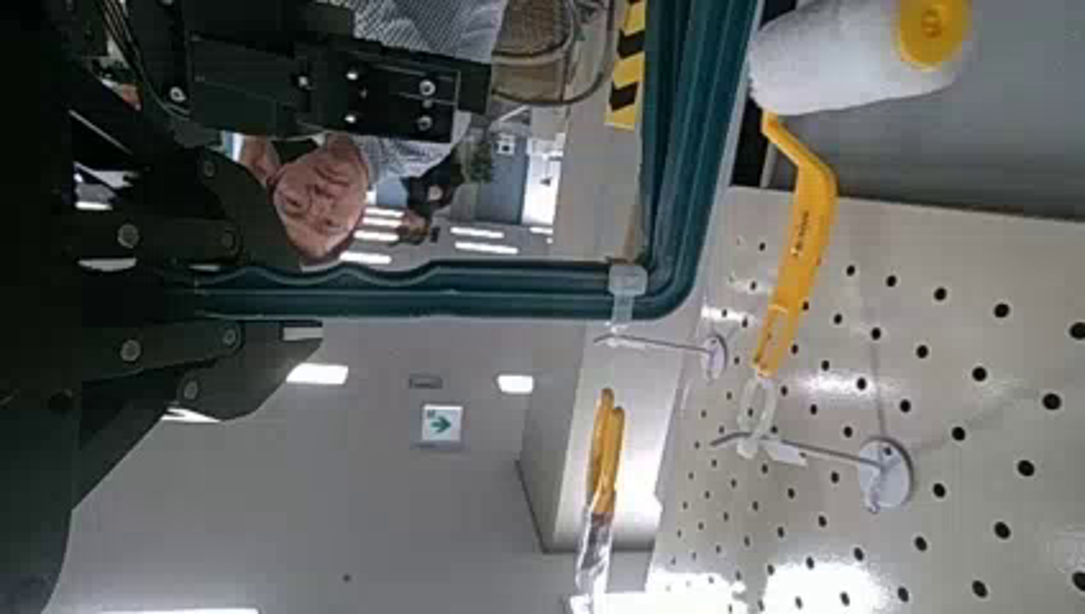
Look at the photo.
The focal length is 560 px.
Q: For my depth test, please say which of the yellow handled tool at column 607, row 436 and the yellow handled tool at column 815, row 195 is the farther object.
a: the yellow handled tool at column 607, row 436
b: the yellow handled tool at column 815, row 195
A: a
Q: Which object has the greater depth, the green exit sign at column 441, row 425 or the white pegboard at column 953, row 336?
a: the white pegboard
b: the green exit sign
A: b
